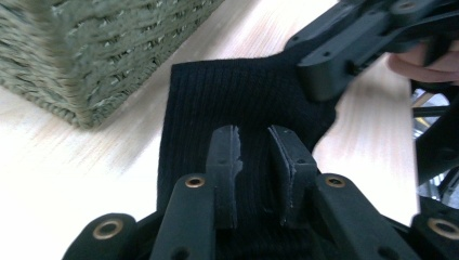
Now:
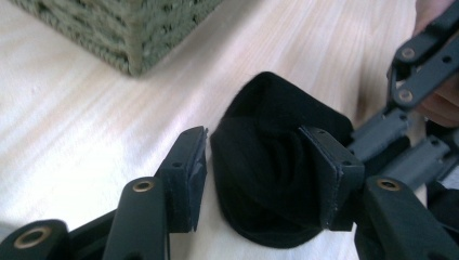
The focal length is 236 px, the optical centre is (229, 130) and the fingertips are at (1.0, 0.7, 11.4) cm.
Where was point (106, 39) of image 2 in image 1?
[50, 97]
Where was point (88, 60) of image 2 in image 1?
[38, 115]
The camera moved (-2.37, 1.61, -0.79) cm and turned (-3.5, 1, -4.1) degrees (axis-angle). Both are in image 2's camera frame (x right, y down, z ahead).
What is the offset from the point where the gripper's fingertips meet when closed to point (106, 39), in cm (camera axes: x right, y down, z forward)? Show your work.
In image 1: (50, 97)
Lens distortion: small
With the camera's turn undone = (50, 97) rotated by (3.5, -1, 4.1) degrees = (45, 68)
Parallax in x = 45 − 106 = -61 px
Pixels from centre = 45 − 229 = -184 px
Depth = (focal length × move right − pixels from centre × move ahead) / parallax = (236 × (-2.37) − (-184) × (-0.79)) / (-61) = (-559.32 − 145.36) / (-61) = -704.68 / (-61) = 11.6 cm
Right of the camera = (x − centre x) × depth / focal length = (106 − 229) × 11.6 / 236 = -6.0 cm
Down from the camera = (y − centre y) × depth / focal length = (39 − 130) × 11.6 / 236 = -4.5 cm
From the fingertips = (right, down, depth) − fingertips = (-6.0, -4.5, 11.6) − (1.0, 0.7, 11.4) = (-7.0, -5.2, 0.2) cm
If I closed now, would that point be between the fingertips? no
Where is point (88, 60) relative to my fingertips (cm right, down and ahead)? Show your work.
In image 1: (38, 115)
Lens distortion: small
With the camera's turn undone = (38, 115) rotated by (3.5, -1, 4.1) degrees = (32, 86)
Parallax in x = 32 − 88 = -56 px
Pixels from centre = 32 − 229 = -197 px
Depth = (focal length × move right − pixels from centre × move ahead) / parallax = (236 × (-2.37) − (-197) × (-0.79)) / (-56) = (-559.32 − 155.63) / (-56) = -714.95 / (-56) = 12.8 cm
Right of the camera ≈ -7.8 cm
Down from the camera ≈ -3.8 cm
From the fingertips = (right, down, depth) − fingertips = (-7.8, -3.8, 12.8) − (1.0, 0.7, 11.4) = (-8.8, -4.5, 1.4) cm
If I closed now, would that point be between the fingertips? no
